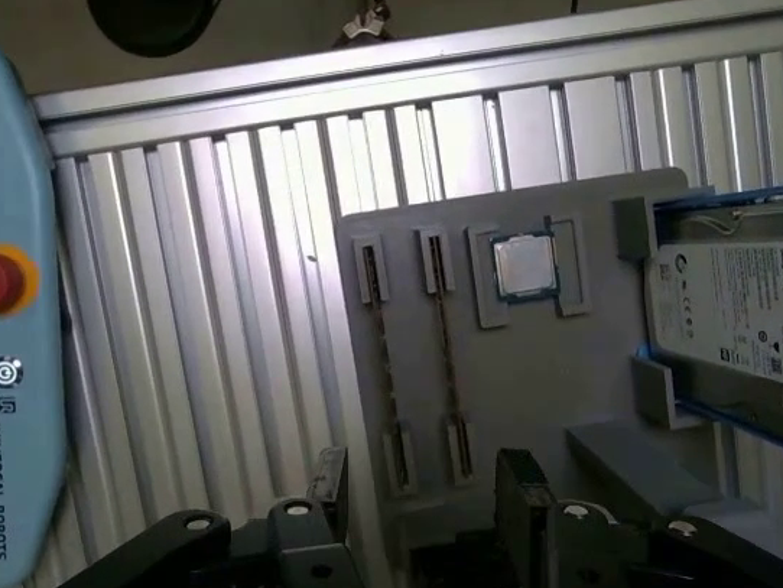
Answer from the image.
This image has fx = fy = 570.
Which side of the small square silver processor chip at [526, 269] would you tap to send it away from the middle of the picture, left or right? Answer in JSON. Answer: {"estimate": "left"}
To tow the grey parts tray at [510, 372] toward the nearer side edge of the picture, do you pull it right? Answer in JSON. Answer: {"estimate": "yes"}
